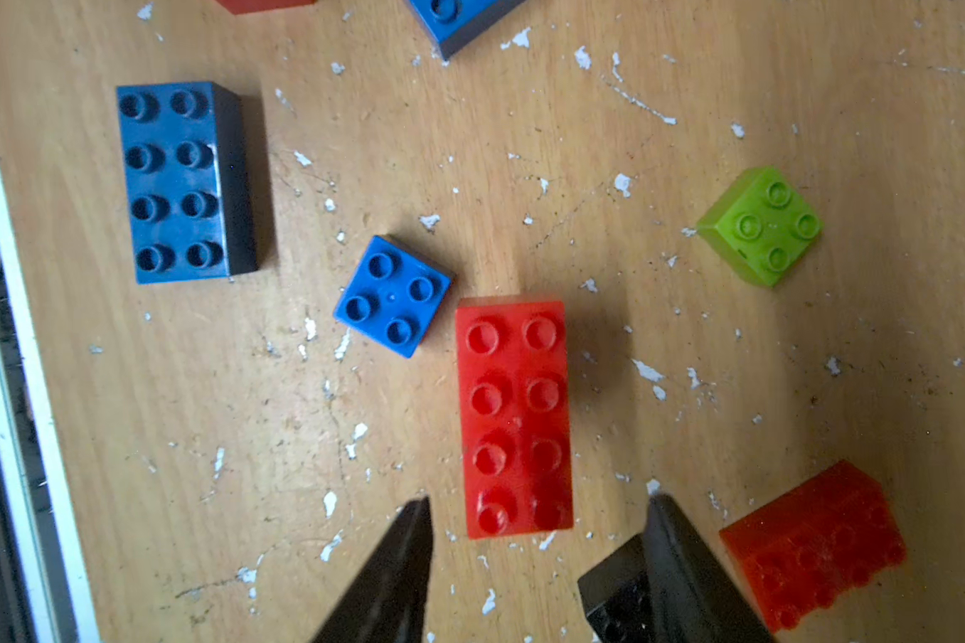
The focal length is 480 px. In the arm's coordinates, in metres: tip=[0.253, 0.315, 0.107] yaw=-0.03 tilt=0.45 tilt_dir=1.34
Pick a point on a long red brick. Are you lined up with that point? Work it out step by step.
Long red brick: at (514, 415)
Spot straight below the gripper: (515, 443)
Gap right in the image ≈ 0.000 m
Gap up in the image ≈ 0.008 m
Image right, in the arm's axes = (cos(yaw), sin(yaw)) = (cos(-0.03), sin(-0.03)) = (1.000, -0.030)
Image up, in the arm's axes = (-sin(yaw), cos(yaw)) = (0.030, 1.000)
Move = gap right * image right + gap up * image up = 0.000 * (1.000, -0.030) + 0.008 * (0.030, 1.000) = (0.000, 0.008) m
Goal = tip + move = (0.253, 0.315) + (0.000, 0.008) = (0.253, 0.323) m
Distance to move = sqrt(0.000^2 + 0.008^2) = 0.008 m
Lined up (within 0.02 m)? 0.008 < 0.02, so yes
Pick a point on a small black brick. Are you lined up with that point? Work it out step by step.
Small black brick: at (616, 612)
Spot straight below the gripper: (515, 443)
Gap right in the image ≈ 0.041 m
Gap up in the image ≈ -0.077 m
Image right, in the arm's axes = (cos(yaw), sin(yaw)) = (cos(-0.03), sin(-0.03)) = (1.000, -0.030)
Image up, in the arm's axes = (-sin(yaw), cos(yaw)) = (0.030, 1.000)
Move = gap right * image right + gap up * image up = 0.041 * (1.000, -0.030) + (-0.077) * (0.030, 1.000) = (0.039, -0.078) m
Goal = tip + move = (0.253, 0.315) + (0.039, -0.078) = (0.292, 0.237) m
Distance to move = sqrt(0.039^2 + (-0.078)^2) = 0.087 m
Lined up (within 0.02 m)? 0.087 >= 0.02, so no
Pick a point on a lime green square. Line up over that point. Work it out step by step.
Lime green square: at (761, 225)
Spot straight below the gripper: (515, 443)
Gap right in the image ≈ 0.091 m
Gap up in the image ≈ 0.060 m
Image right, in the arm's axes = (cos(yaw), sin(yaw)) = (cos(-0.03), sin(-0.03)) = (1.000, -0.030)
Image up, in the arm's axes = (-sin(yaw), cos(yaw)) = (0.030, 1.000)
Move = gap right * image right + gap up * image up = 0.091 * (1.000, -0.030) + 0.060 * (0.030, 1.000) = (0.093, 0.057) m
Goal = tip + move = (0.253, 0.315) + (0.093, 0.057) = (0.346, 0.372) m
Distance to move = sqrt(0.093^2 + 0.057^2) = 0.109 m
Lined up before the move (within 0.02 m)? 0.109 >= 0.02, so no
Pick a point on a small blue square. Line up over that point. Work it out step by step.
Small blue square: at (394, 295)
Spot straight below the gripper: (515, 443)
Gap right in the image ≈ -0.041 m
Gap up in the image ≈ 0.035 m
Image right, in the arm's axes = (cos(yaw), sin(yaw)) = (cos(-0.03), sin(-0.03)) = (1.000, -0.030)
Image up, in the arm's axes = (-sin(yaw), cos(yaw)) = (0.030, 1.000)
Move = gap right * image right + gap up * image up = -0.041 * (1.000, -0.030) + 0.035 * (0.030, 1.000) = (-0.040, 0.036) m
Goal = tip + move = (0.253, 0.315) + (-0.040, 0.036) = (0.213, 0.351) m
Distance to move = sqrt((-0.040)^2 + 0.036^2) = 0.054 m
Lined up before the move (within 0.02 m)? 0.054 >= 0.02, so no
